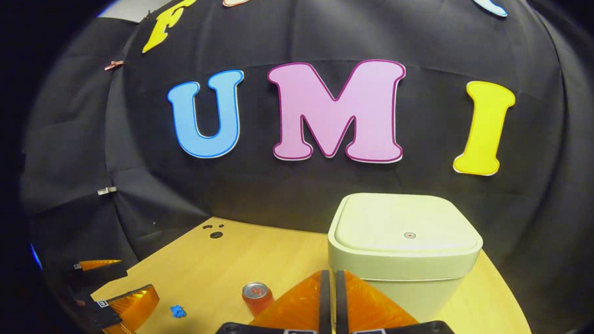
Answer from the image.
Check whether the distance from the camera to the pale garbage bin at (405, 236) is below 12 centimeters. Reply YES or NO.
NO
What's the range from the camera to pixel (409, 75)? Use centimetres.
42.1 centimeters
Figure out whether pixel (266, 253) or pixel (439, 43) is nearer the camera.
pixel (439, 43)
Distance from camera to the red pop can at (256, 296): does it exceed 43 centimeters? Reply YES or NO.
NO
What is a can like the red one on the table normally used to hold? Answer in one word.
Drink
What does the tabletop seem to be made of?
The tabletop seems to be made of light-coloured wood.
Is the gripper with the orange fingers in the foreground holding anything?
No, its fingers are closed together with nothing visible between them.
